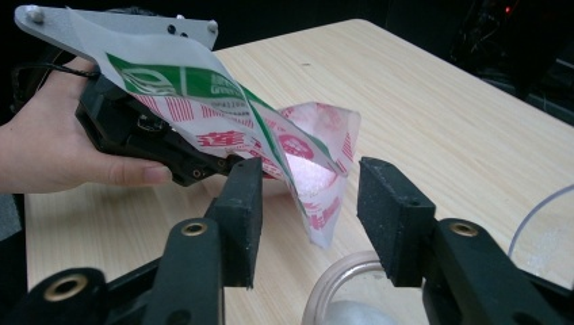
Between pixel (433,267) and pixel (213,34), the object deeper in the scene is pixel (213,34).
Between pixel (385,122) and pixel (429,169), the object deeper in the scene is pixel (385,122).
Between pixel (127,252) and pixel (511,106), the object deeper in the scene is pixel (511,106).
